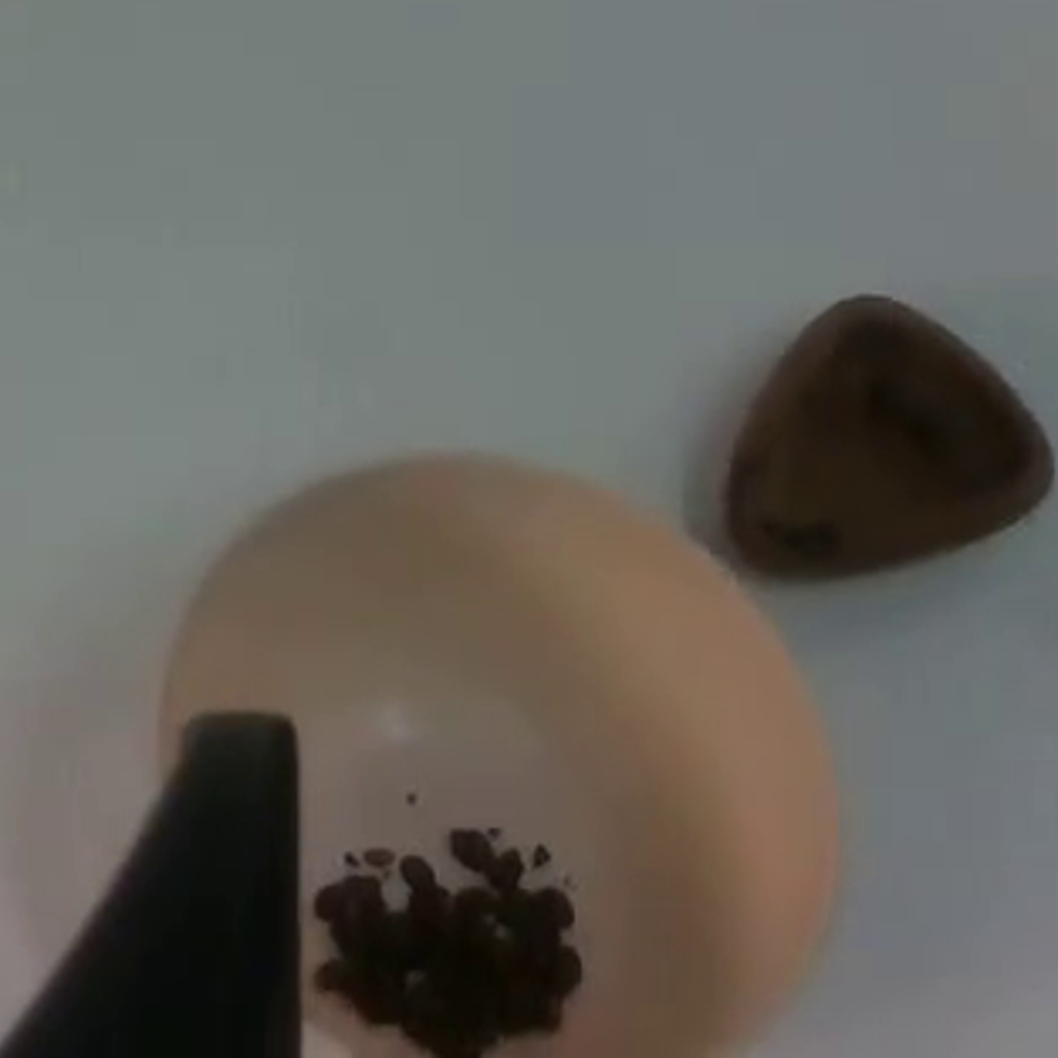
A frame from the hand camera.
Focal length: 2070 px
Prompt: relative to the beige bowl at [495, 650], is the small brown teardrop-shaped cup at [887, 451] down or up in the photo
Response: Up.

Prompt: Does the small brown teardrop-shaped cup measure more than 11 cm in width? Answer yes or no.
Response: No.

Prompt: Moving the small brown teardrop-shaped cup toward the beige bowl at [495, 650]: is that a move to the left or to the right in this view?
Response: Left.

